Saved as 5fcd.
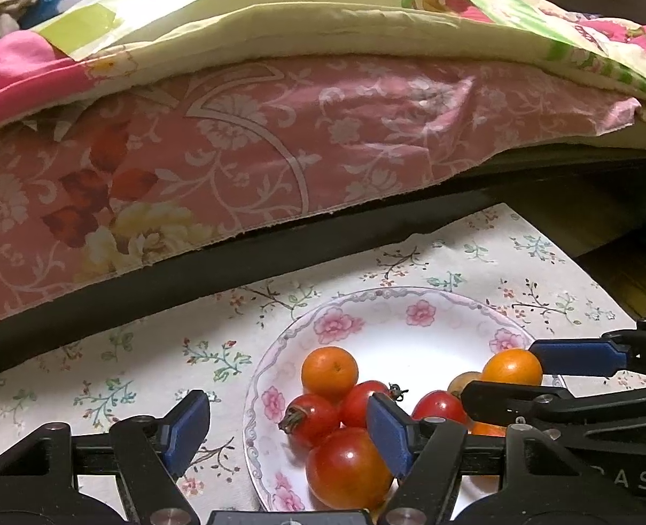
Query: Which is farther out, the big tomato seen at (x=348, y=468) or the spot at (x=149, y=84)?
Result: the spot at (x=149, y=84)
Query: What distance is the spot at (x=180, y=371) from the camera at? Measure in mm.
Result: approximately 240 millimetres
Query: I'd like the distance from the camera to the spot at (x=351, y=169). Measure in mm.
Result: approximately 282 millimetres
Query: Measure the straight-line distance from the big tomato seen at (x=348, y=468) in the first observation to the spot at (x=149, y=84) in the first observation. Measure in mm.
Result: approximately 247 millimetres
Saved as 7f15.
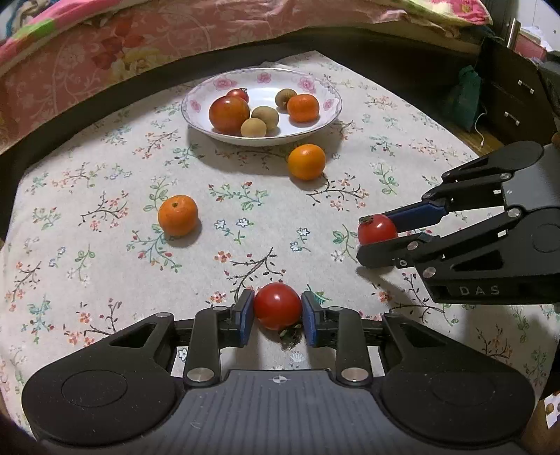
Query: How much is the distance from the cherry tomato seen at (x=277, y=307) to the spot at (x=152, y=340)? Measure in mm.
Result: approximately 76 millimetres
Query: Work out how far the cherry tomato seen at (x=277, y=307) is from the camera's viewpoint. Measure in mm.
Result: approximately 138 millimetres
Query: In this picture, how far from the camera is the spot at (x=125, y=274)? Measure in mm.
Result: approximately 171 millimetres
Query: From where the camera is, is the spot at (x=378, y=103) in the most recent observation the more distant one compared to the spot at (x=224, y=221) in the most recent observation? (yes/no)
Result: yes
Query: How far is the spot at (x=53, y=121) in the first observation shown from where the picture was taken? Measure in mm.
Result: approximately 194 millimetres
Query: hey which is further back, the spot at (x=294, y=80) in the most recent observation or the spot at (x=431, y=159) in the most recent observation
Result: the spot at (x=294, y=80) in the most recent observation
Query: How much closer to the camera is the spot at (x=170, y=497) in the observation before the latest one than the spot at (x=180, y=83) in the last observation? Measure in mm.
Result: 270 millimetres
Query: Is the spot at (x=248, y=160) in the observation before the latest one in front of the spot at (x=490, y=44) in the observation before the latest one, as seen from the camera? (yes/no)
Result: yes
